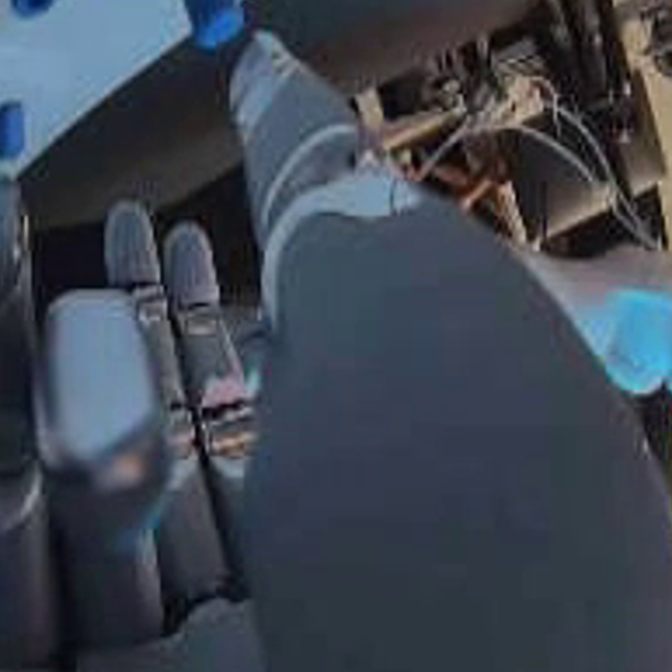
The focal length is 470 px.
(1) is the spot at (29,85) behind the spot at (384,64) depth-wise
Solution: no
(2) Relative to the camera, is the spot at (336,5) farther off than the spot at (71,36)?
Solution: yes
(3) Which object has the greater depth, the spot at (130,78) or the spot at (597,74)?
Solution: The spot at (597,74) is further.
(4) What's the depth of the spot at (141,78) in this frame?
Solution: It's roughly 0.244m from the lens.
(5) Give me the direct distance from the spot at (384,64) to the spot at (130,78).
Solution: 0.359m
